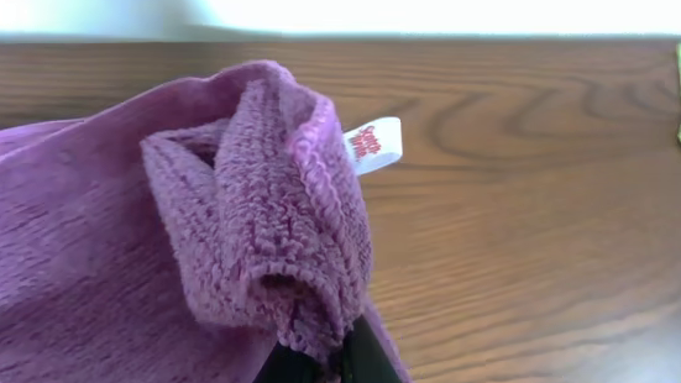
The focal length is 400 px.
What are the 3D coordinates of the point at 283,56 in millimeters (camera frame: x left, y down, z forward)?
(51, -121, 356)

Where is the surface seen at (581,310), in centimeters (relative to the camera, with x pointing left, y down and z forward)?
(-24.5, 12.1, 41.7)

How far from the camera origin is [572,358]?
0.398m

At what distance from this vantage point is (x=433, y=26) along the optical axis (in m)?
0.436

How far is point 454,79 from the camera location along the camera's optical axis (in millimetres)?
428

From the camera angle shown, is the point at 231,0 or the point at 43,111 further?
the point at 231,0

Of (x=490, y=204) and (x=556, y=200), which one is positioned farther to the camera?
(x=556, y=200)

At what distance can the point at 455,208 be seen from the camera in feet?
1.271

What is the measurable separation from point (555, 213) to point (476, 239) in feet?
0.372

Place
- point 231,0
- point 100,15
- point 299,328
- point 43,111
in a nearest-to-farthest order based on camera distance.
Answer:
point 299,328
point 43,111
point 100,15
point 231,0

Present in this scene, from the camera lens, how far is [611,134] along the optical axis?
50.7 cm

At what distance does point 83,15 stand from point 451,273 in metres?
0.373

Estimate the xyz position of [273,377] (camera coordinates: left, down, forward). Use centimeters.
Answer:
(1.0, 2.9, 6.2)

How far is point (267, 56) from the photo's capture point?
0.350 metres

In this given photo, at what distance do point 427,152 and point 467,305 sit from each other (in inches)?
5.74

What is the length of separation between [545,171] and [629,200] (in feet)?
0.432

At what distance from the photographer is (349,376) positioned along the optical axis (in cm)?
6.4

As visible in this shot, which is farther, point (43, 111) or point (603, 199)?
point (603, 199)

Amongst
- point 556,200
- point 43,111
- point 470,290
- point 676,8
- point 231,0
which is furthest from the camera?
point 676,8

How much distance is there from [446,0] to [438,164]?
0.169m

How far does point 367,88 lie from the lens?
15.05 inches

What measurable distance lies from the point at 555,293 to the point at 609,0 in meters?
0.363

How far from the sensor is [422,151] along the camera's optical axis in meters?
0.389
